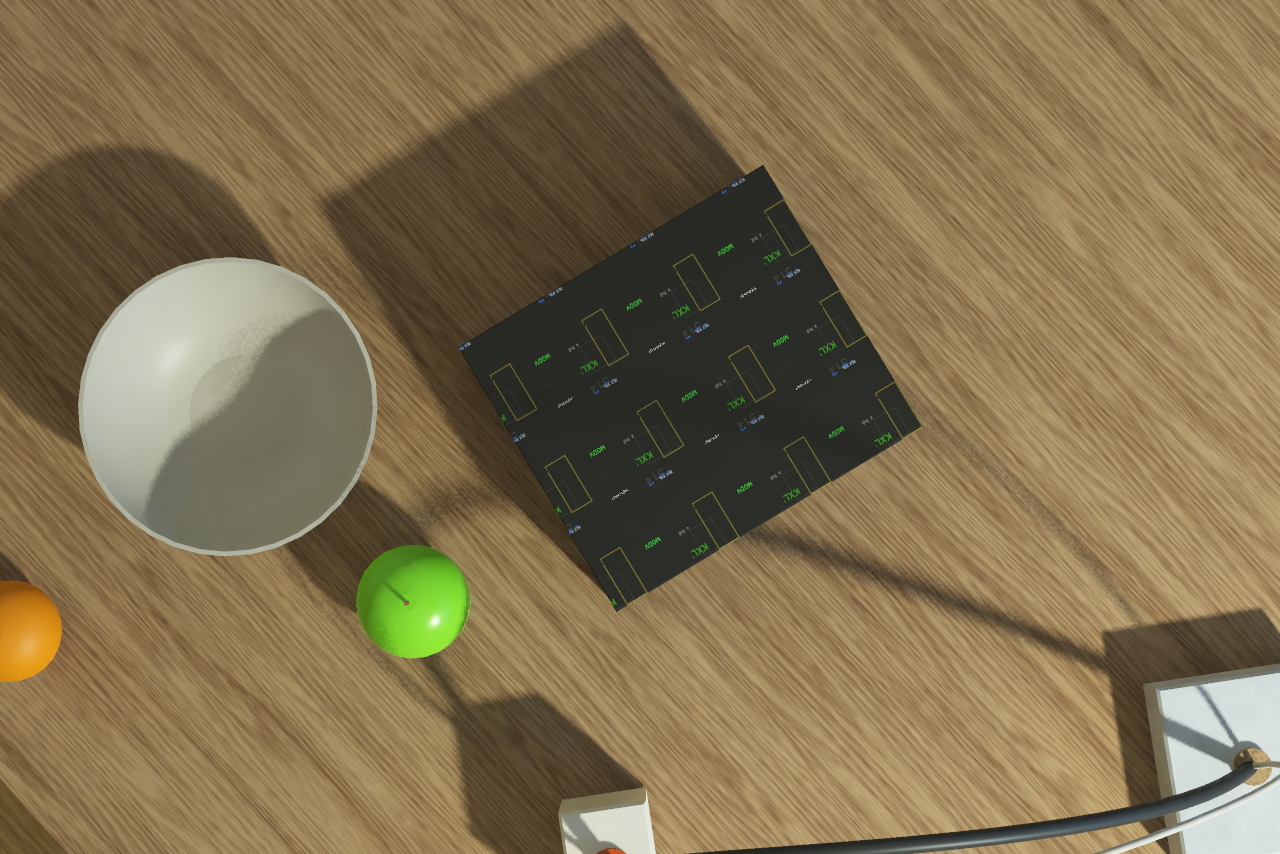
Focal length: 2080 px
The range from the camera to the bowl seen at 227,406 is 1.41m.
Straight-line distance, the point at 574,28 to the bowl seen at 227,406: 0.35m.
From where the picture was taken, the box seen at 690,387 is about 1.32m away.
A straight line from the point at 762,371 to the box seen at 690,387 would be 0.05m long.
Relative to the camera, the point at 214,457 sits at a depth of 1.41m.
